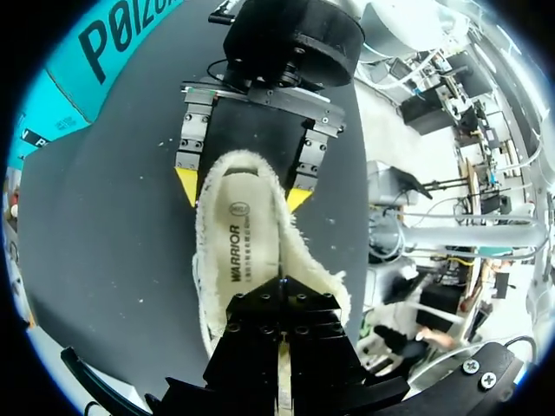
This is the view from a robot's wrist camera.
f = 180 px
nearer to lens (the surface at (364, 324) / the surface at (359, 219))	The surface at (359, 219).
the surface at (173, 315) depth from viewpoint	144 millimeters.
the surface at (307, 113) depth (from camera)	119 millimeters.
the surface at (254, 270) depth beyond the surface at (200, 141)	32 millimeters.
